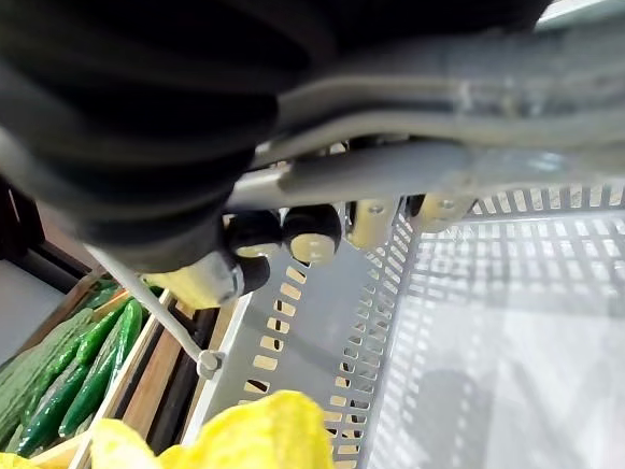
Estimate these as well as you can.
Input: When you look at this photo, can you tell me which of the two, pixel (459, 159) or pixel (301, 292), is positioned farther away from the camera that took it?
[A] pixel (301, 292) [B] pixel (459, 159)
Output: [A]
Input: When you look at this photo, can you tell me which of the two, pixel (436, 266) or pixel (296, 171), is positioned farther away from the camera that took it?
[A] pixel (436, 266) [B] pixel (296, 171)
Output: [A]
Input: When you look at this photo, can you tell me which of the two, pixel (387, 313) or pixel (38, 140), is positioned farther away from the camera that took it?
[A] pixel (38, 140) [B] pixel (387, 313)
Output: [B]
